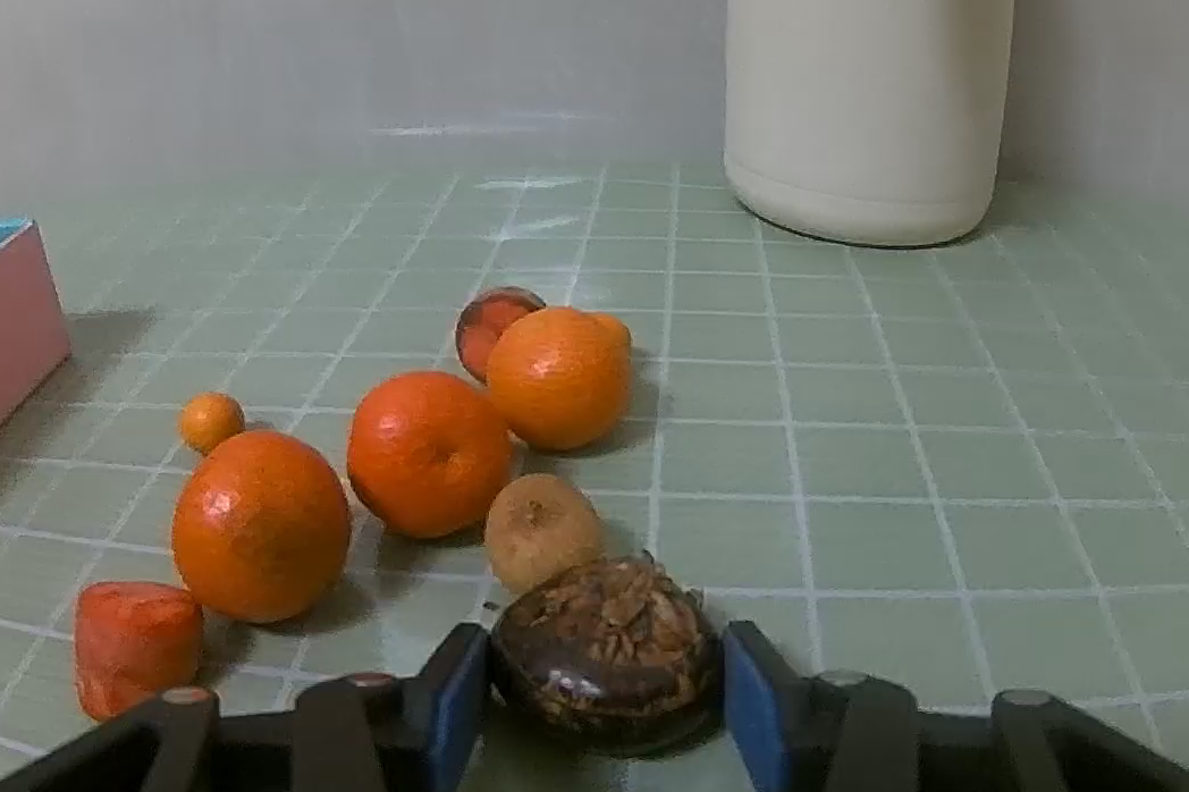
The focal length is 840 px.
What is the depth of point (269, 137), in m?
0.481
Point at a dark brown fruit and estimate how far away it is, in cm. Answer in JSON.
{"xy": [612, 655], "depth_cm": 12.6}
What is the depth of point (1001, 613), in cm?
17.7
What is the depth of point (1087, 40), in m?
0.379
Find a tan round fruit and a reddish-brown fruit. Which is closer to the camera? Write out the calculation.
Tan round fruit: pixel (542, 527), depth ≈ 17.6 cm
Reddish-brown fruit: pixel (491, 311), depth ≈ 24.6 cm
Compare the depths: 17.6 < 24.6
Closer: tan round fruit
